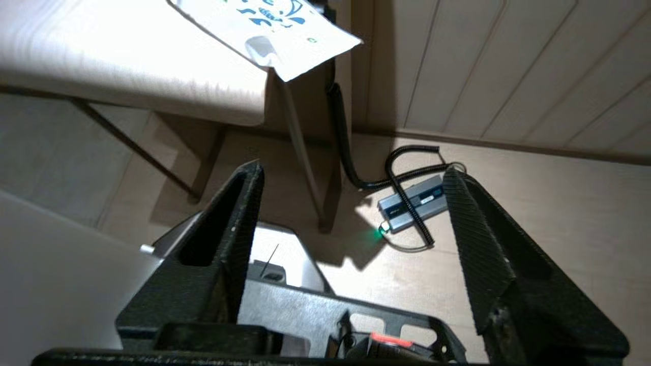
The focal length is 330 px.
Question: Identify the one closer to the camera: the overhanging bag at (275, 25) or point (92, 313).
Answer: Point (92, 313).

Question: Identify the one closer to the camera: point (421, 15) or point (383, 151).
Answer: Point (421, 15).

Question: Identify the one closer to the camera: point (88, 25) or point (55, 239).
Answer: Point (55, 239).

Question: Identify the one closer to the camera: point (37, 33) or point (316, 149).
Answer: Point (37, 33).

